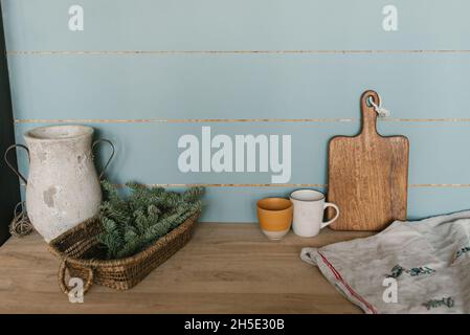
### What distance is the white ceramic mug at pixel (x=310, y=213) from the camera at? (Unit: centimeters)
171.6

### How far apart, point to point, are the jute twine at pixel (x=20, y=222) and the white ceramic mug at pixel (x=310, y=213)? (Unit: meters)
0.646

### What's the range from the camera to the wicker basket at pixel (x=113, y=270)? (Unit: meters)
1.488

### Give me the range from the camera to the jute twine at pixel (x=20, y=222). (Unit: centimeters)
175.3

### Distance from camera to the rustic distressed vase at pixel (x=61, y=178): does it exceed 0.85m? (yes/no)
Yes

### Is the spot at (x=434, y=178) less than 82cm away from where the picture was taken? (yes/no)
No

